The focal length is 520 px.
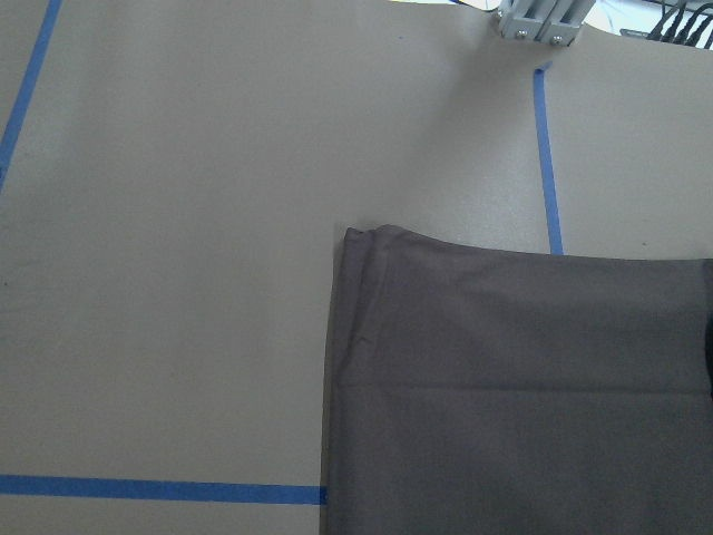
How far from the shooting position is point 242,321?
0.338m

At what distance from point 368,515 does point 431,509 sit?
0.039 m

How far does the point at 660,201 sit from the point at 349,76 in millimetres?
272

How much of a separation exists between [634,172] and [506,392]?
0.224 metres

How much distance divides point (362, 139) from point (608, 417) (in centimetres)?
26.4

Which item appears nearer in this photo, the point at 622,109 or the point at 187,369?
the point at 187,369

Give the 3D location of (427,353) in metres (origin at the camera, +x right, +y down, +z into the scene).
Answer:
(0.047, 0.055, 0.345)

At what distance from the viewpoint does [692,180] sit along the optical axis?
432 mm

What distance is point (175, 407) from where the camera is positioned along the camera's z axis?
313 mm

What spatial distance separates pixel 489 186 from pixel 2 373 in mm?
351

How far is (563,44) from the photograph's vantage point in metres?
0.458

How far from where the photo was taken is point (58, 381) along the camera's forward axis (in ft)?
1.014

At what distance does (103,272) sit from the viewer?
13.25 inches

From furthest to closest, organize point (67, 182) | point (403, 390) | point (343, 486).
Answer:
point (67, 182) > point (403, 390) > point (343, 486)

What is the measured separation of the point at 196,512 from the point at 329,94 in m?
0.309

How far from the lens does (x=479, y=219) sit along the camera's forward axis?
1.280ft

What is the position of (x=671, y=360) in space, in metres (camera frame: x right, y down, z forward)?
(0.223, 0.064, 0.367)

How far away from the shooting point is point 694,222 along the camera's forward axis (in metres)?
0.416

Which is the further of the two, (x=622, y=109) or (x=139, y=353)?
(x=622, y=109)

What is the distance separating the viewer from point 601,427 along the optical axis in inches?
13.51

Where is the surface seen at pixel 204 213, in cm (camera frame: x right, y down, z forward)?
(-10.6, -4.0, 36.1)

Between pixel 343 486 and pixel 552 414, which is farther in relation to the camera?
pixel 552 414

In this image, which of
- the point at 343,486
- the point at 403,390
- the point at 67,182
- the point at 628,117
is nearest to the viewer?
the point at 343,486
